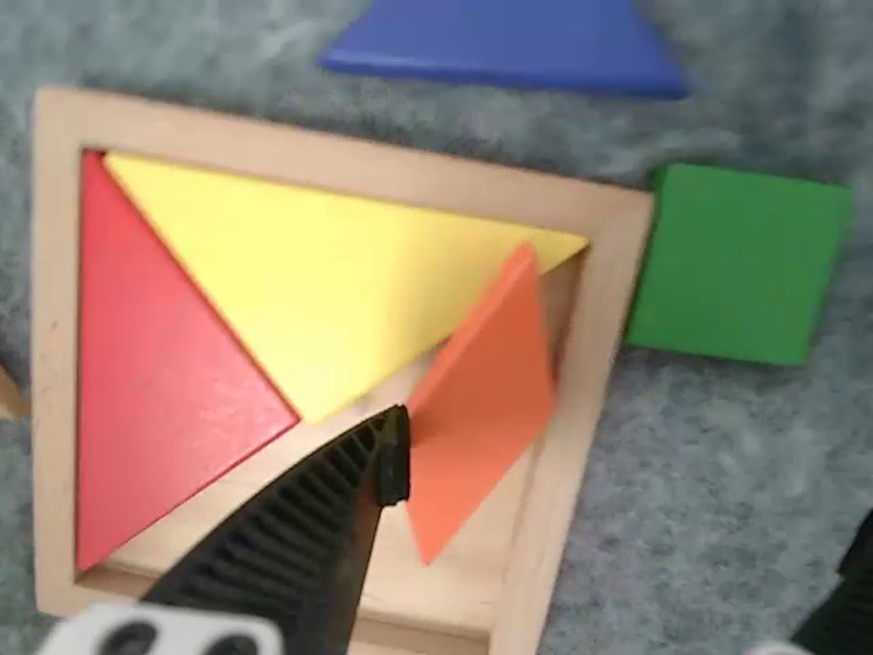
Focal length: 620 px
Where is the yellow triangle located at (343,280) vertically in the frame compared to the orange parallelogram, up or down?
Answer:
Up
In the image, should the dark blue triangle located at (505,41) move up or down to reach the orange parallelogram?
Answer:
Down
For the green square, the stationary target, which direction must the yellow triangle located at (343,280) be moved horizontally in the image?
Answer:
Right
If the green square stays put, which way does the dark blue triangle located at (505,41) go to reach it, right or left?
Answer:
Right
Horizontal direction for moving the green square to the red triangle located at (157,370)? (left/right)
Answer:
Left
With an aperture of 20 mm, is the gripper too narrow for the green square? Reply YES or NO.
Answer:
YES
Relative to the red triangle located at (157,370), is the orange parallelogram on the left or the right in the image?
Answer:
Right
